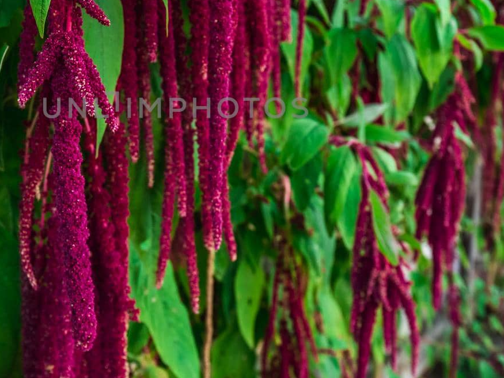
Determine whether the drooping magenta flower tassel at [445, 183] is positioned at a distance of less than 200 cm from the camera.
yep

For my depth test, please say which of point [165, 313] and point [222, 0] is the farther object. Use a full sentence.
Ranking point [165, 313] and point [222, 0] by depth, the farther comes out as point [165, 313].

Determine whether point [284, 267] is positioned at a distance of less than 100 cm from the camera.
yep

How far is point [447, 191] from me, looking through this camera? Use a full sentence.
The estimated depth of point [447, 191] from the camera is 89.0 cm.

